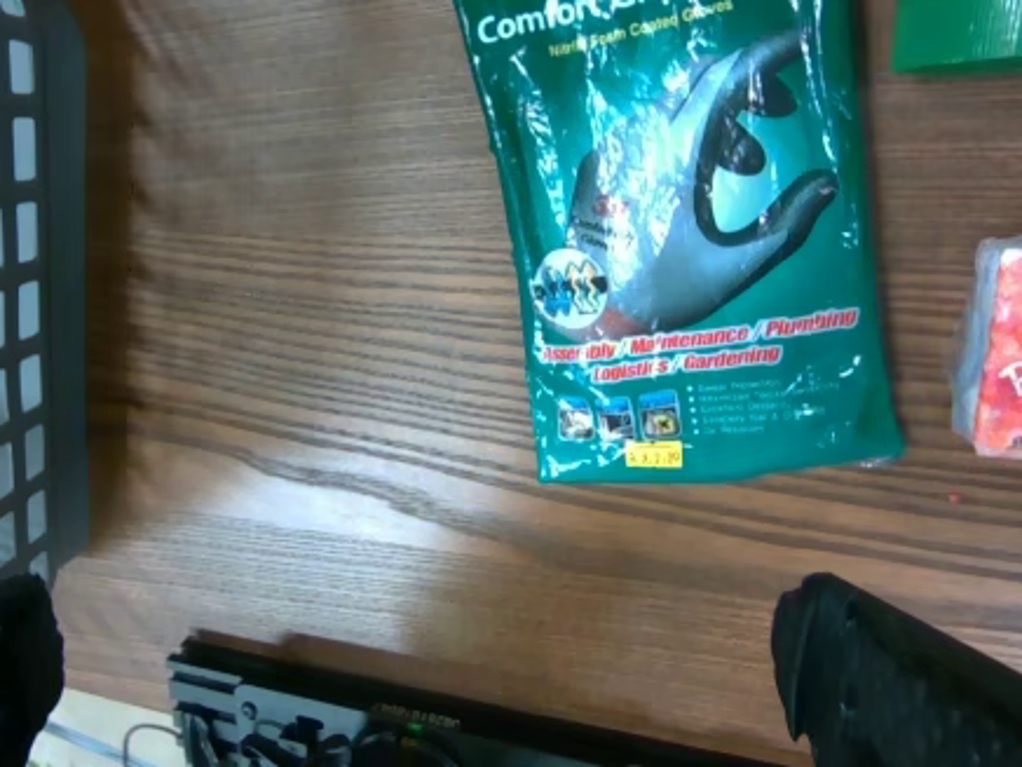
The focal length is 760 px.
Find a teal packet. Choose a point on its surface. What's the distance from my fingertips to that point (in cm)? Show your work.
Where the fingertips would meet: pixel (420, 616), depth: about 9.5 cm
Teal packet: pixel (657, 31), depth: about 26.8 cm
Ahead = object depth - fingertip depth = 26.8 - 9.5 = 17.3 cm
Right of the fingertips: about 8.2 cm
Down from the fingertips: about -14.5 cm
Distance = sqrt(ahead^2 + right^2 + down^2) = sqrt(17.3^2 + 8.2^2 + (-14.5)^2) = 24.0 cm
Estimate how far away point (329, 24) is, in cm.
32.3
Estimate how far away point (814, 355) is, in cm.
27.6
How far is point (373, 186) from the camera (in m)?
0.34
